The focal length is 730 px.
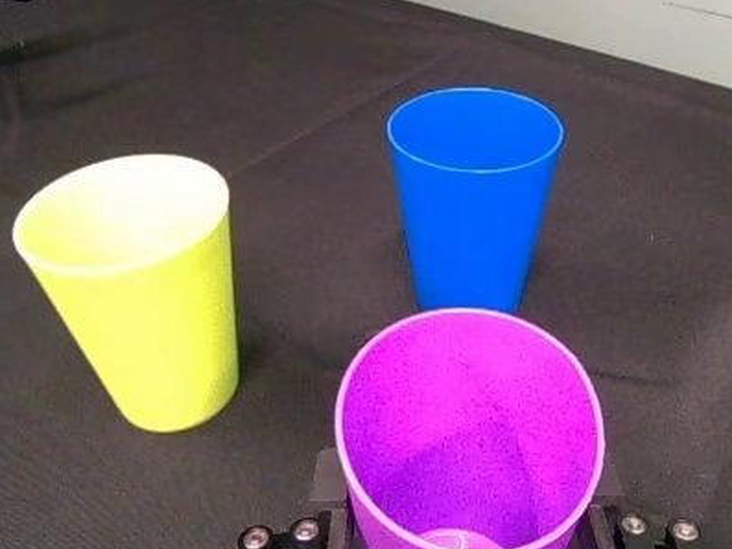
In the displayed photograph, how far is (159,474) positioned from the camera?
25.2 centimetres

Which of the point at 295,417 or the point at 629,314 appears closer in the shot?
the point at 295,417

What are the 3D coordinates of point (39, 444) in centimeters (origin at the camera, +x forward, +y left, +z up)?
(26.4, 11.4, -5.9)

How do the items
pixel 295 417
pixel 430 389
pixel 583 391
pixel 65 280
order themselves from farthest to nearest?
pixel 295 417 → pixel 65 280 → pixel 430 389 → pixel 583 391

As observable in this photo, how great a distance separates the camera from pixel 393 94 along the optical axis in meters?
0.46

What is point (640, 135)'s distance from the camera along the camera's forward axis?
1.337 ft

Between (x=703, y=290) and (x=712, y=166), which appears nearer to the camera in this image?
(x=703, y=290)

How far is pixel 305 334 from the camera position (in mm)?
300

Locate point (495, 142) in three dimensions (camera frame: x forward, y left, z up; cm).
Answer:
(29.2, -5.3, 5.4)

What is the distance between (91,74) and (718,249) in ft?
1.37

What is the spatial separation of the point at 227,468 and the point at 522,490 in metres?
0.11

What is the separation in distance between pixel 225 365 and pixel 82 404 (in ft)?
0.20

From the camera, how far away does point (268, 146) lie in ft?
1.38

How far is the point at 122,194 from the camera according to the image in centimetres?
25.2

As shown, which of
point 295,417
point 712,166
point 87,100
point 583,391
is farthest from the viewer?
point 87,100

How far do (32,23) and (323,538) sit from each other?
56.4cm

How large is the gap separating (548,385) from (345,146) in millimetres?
272

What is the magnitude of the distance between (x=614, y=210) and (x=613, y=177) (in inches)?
1.19

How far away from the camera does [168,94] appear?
47.7 cm

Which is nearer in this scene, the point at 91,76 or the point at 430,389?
the point at 430,389

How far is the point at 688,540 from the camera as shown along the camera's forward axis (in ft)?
0.48

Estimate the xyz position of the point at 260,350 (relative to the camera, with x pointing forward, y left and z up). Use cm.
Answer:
(29.4, 4.1, -3.0)

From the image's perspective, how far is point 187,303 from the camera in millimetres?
224
